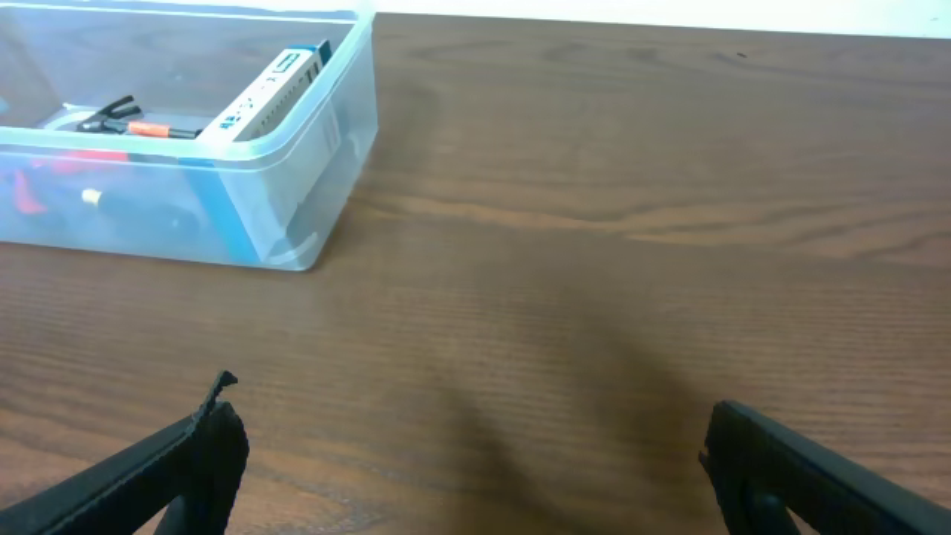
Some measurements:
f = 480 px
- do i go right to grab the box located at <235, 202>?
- No
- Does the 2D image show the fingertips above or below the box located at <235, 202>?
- Below
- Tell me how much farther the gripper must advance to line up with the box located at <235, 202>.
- 6.5 in
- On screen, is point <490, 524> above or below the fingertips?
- Below
